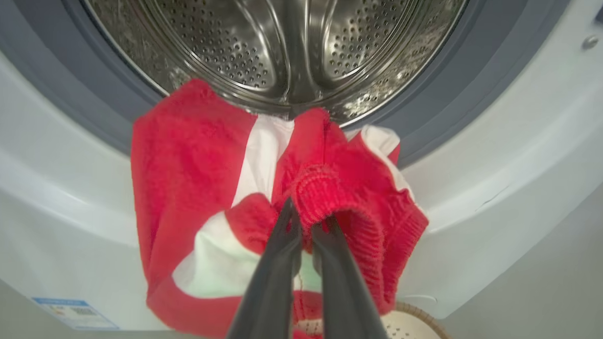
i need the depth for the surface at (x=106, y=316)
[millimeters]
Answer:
379
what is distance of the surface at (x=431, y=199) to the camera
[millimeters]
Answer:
236
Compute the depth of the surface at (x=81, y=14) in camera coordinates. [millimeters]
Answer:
172
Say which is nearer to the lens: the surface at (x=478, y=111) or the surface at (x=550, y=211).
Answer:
surface at (x=478, y=111)
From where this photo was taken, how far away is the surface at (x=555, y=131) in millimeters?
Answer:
183
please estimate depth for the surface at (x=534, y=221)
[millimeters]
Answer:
243
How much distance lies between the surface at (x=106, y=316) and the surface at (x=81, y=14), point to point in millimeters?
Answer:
420
